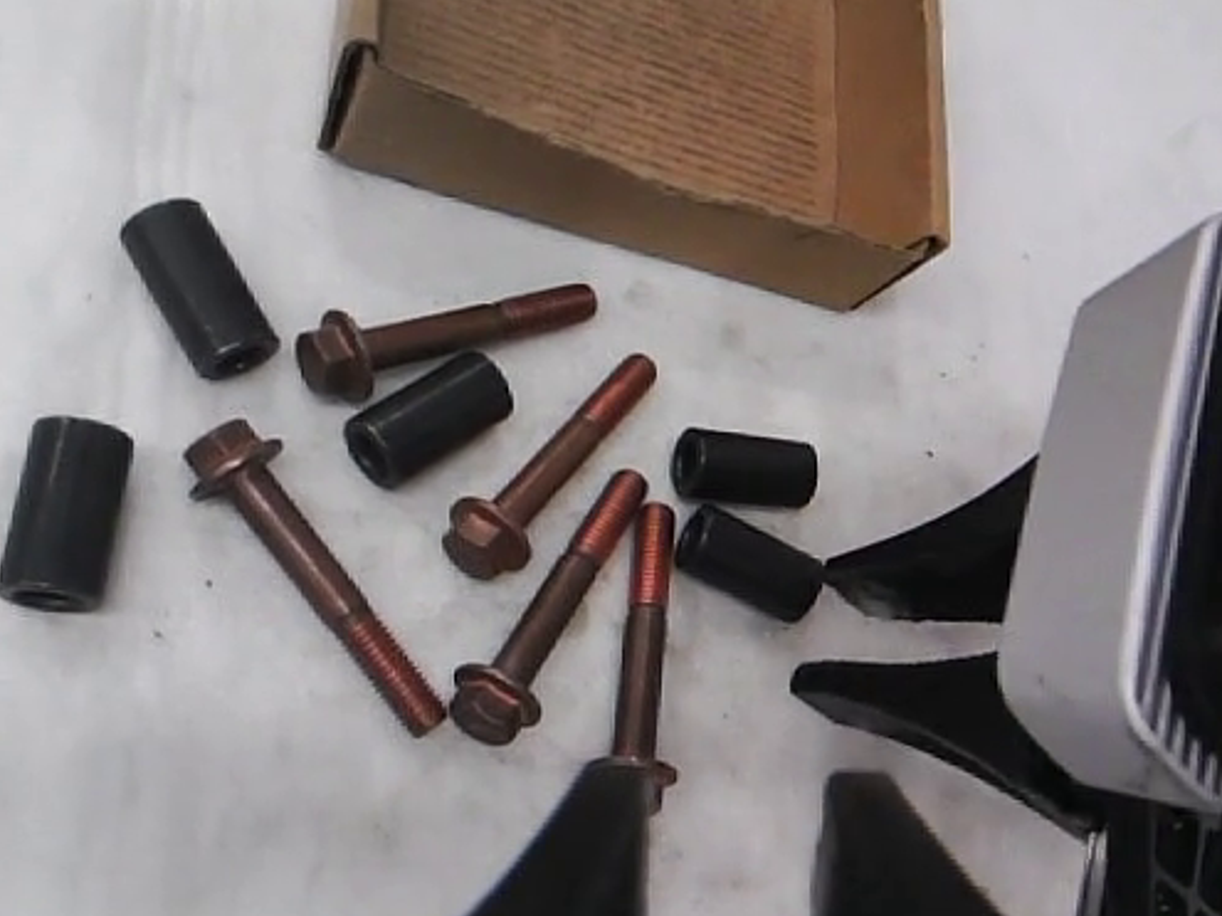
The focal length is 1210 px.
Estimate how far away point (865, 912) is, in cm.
9.4
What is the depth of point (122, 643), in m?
0.232
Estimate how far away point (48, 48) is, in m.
0.261
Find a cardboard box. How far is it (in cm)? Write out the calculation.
Location: (652, 213)
Opposite edges: (322, 150), (946, 150)
Span in pixels = 946 - 322 = 624 px
Physical span ~ 15.8 cm
Depth = focal length * physical span / span in pixels = 1210 * 15.8 / 624 = 30.6 cm
